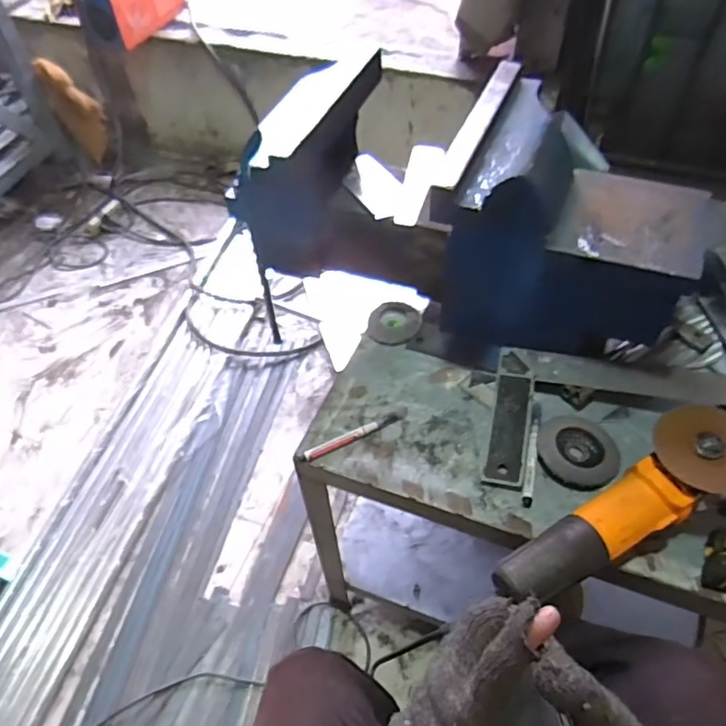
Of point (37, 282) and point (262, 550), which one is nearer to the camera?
point (262, 550)

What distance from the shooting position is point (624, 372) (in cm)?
69.5

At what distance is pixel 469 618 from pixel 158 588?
0.910 meters

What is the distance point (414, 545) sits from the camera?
993mm

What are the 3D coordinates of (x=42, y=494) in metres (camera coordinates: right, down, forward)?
(-0.722, 0.302, 1.249)

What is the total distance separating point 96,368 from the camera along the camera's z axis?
149.9cm

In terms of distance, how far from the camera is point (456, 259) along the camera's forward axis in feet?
2.246

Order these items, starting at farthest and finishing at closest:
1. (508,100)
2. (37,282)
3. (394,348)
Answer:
(37,282) → (394,348) → (508,100)

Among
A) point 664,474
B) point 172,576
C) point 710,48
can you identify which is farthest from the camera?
point 710,48

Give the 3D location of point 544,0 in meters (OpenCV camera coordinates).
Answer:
(0.441, -0.863, 1.505)

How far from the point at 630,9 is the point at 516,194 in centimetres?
118.5

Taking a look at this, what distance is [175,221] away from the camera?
186.7 centimetres

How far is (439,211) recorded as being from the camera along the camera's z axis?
576 mm

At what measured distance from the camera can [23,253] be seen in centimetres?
177.1

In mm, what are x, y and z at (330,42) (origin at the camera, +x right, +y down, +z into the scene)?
(-92, -874, 1710)

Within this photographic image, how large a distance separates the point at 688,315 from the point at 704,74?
0.999 m

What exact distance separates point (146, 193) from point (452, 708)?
191.0cm

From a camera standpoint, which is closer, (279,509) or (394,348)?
(394,348)

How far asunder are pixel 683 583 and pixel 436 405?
32.9 centimetres

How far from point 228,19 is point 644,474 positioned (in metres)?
2.292

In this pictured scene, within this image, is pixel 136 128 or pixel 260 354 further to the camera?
pixel 136 128

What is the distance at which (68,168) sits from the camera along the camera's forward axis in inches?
81.06

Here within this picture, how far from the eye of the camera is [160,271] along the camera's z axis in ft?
5.591
